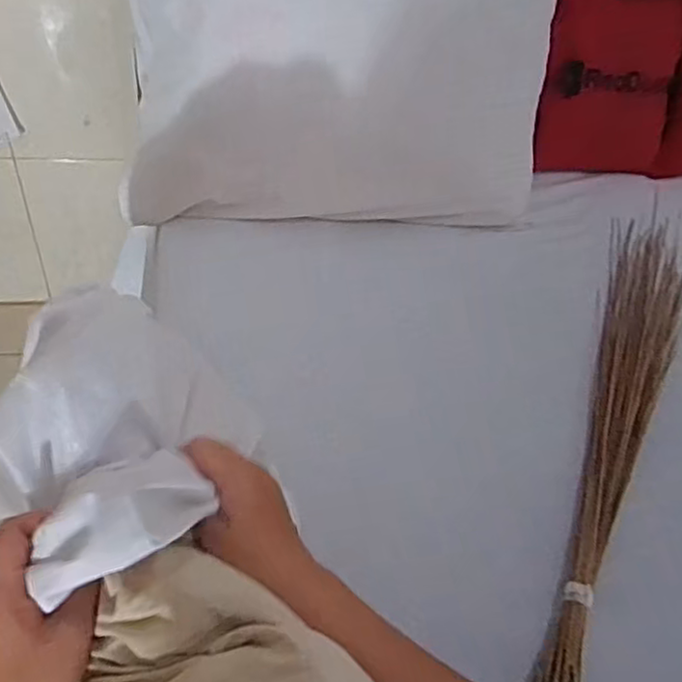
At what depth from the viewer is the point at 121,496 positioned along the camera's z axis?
357 mm

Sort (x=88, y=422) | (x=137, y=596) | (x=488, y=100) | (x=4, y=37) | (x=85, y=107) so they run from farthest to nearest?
(x=85, y=107)
(x=4, y=37)
(x=488, y=100)
(x=88, y=422)
(x=137, y=596)

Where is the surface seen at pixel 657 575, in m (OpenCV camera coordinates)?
(0.443, 0.331, 1.004)

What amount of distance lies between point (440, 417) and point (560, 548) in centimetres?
18.2

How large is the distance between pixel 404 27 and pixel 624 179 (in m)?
0.48

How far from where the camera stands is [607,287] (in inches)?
37.45

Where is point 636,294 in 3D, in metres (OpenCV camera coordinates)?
(0.387, -0.062, 0.934)

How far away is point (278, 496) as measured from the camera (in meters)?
0.46

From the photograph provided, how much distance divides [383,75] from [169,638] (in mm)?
688

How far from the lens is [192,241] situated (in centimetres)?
87.6

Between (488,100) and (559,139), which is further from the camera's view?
(559,139)

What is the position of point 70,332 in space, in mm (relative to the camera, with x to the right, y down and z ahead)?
(-200, -7, 477)

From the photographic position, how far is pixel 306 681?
1.092ft

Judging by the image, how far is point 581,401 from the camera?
0.83 meters

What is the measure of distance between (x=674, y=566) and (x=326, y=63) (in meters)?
0.82

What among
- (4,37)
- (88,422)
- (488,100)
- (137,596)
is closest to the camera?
(137,596)

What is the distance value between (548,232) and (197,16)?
0.57 m

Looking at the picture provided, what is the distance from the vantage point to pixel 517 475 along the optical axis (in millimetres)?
755

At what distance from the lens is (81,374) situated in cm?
42.6

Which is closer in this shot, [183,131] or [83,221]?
[183,131]

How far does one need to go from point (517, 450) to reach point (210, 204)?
0.49 metres

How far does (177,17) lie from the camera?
0.82m
